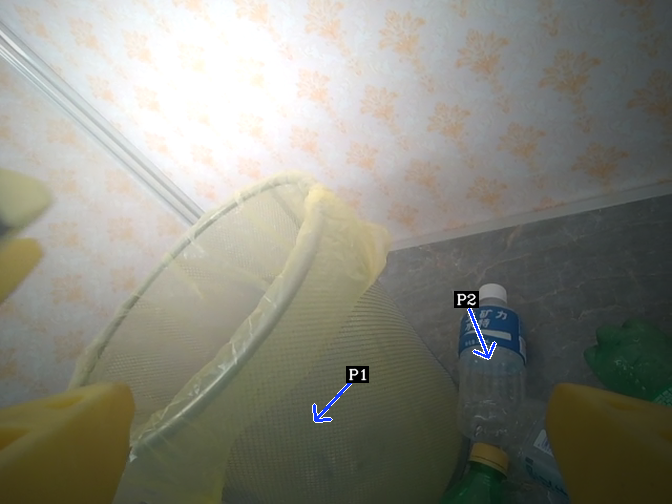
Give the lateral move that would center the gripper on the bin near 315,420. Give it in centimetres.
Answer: 1.6 cm left
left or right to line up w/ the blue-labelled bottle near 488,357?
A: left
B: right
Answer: B: right
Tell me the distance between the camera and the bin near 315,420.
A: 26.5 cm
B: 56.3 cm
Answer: A: 26.5 cm
